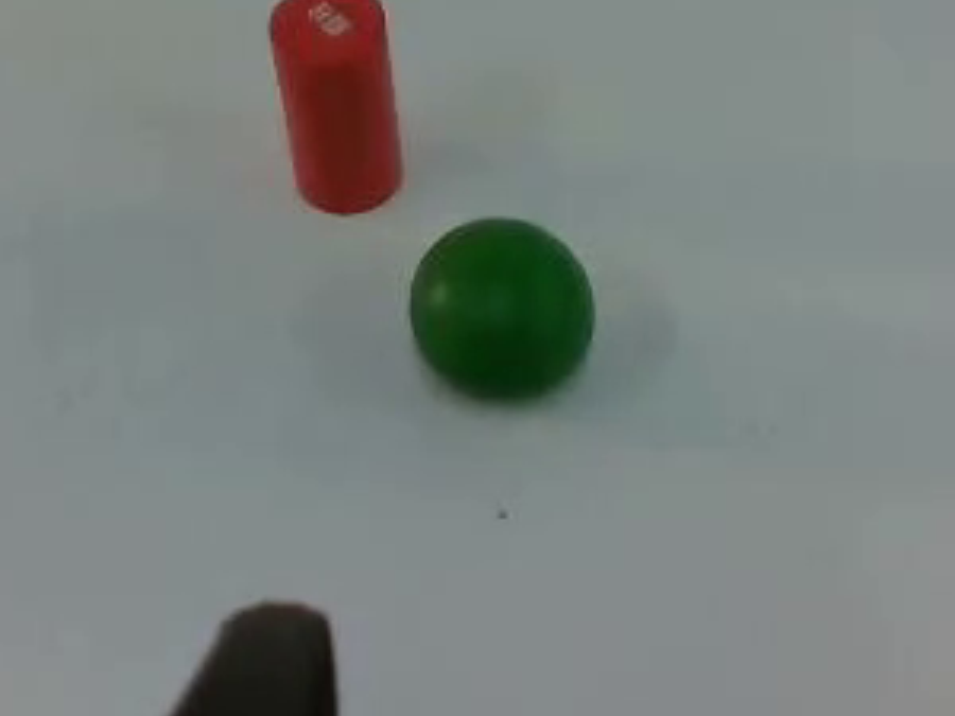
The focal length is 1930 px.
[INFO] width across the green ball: 4.3 centimeters
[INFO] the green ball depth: 44.4 centimeters
